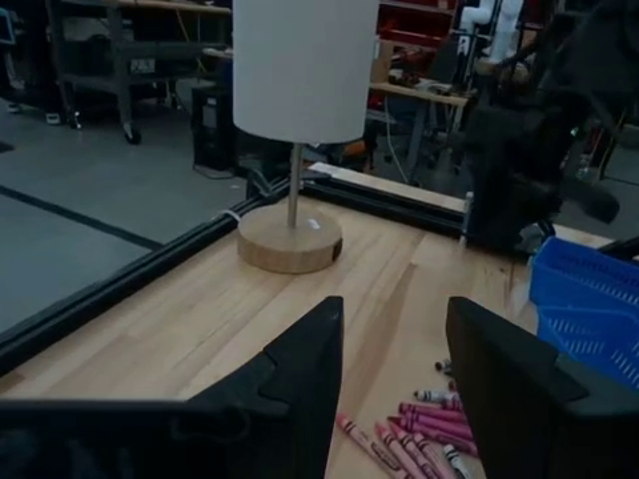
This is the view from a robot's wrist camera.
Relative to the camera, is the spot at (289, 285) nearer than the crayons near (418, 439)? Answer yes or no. No.
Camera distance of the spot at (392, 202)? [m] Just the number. 0.747
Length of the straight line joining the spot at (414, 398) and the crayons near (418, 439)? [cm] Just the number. 4.7
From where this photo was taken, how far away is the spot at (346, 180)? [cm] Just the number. 85.2
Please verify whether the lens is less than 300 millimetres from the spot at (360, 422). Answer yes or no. No.
